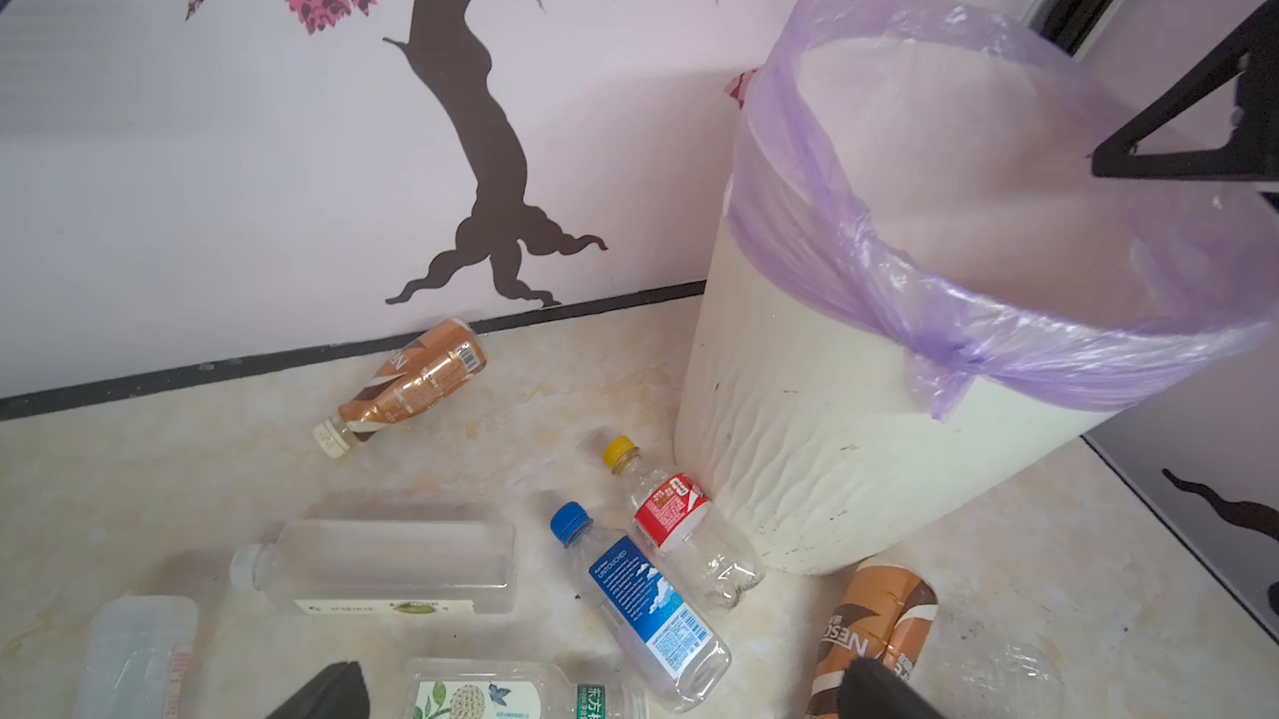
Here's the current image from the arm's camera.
width of the frosted bottle at <677, 653>: 52 mm
camera range to the frosted bottle at <677, 653>: 344 mm
